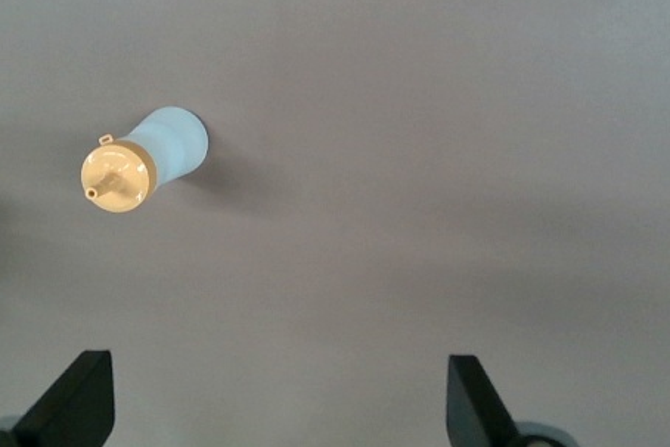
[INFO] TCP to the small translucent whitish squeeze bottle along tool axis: 12.8 inches
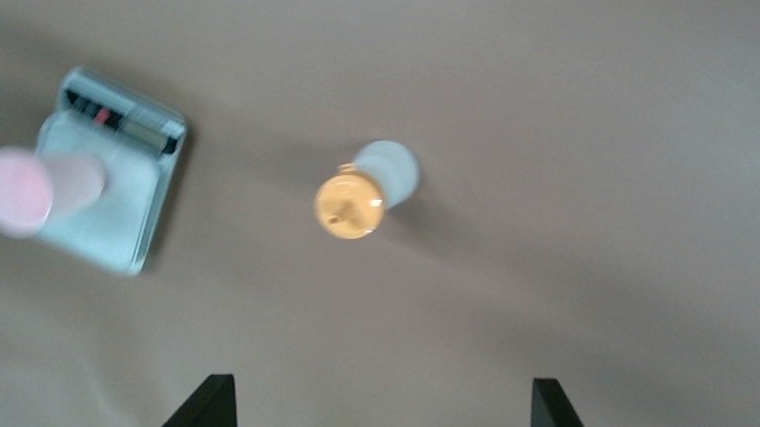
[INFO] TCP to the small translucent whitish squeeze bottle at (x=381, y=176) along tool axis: 11.1 inches
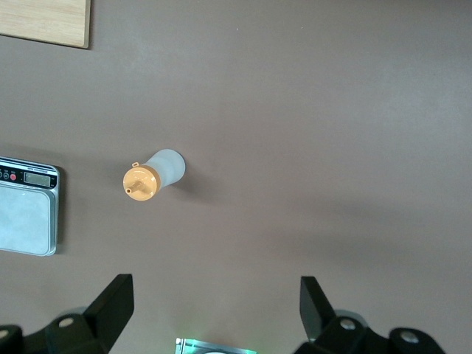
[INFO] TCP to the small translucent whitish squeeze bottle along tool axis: 13.0 inches
